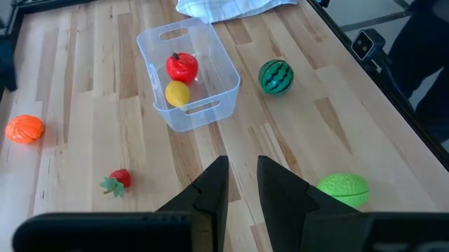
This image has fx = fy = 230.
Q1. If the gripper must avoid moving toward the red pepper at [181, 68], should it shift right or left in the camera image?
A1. Right

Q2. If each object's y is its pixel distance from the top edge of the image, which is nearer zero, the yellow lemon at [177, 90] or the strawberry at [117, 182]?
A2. The yellow lemon

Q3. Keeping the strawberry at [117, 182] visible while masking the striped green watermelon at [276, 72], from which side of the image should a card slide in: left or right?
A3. Right

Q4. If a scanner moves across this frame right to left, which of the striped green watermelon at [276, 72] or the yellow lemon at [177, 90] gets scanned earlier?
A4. The striped green watermelon

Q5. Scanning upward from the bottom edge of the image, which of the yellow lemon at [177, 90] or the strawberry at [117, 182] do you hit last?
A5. The yellow lemon

